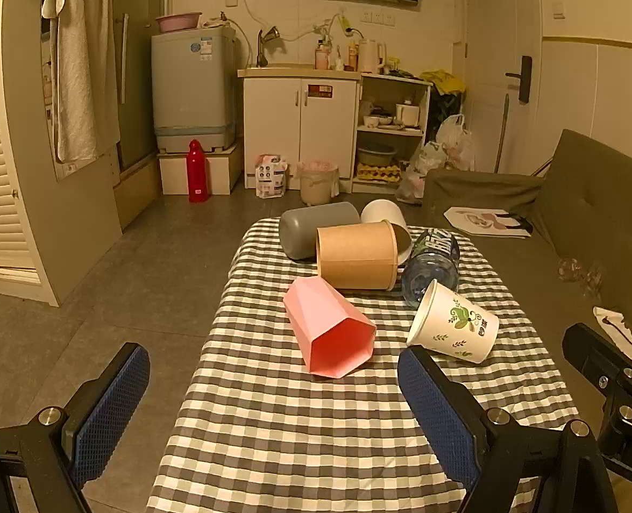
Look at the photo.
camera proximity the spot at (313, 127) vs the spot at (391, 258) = spot at (391, 258)
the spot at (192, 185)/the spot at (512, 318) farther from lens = spot at (192, 185)
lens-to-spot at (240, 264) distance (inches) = 17.3
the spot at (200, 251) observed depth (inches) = 56.6
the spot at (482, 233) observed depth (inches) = 41.7
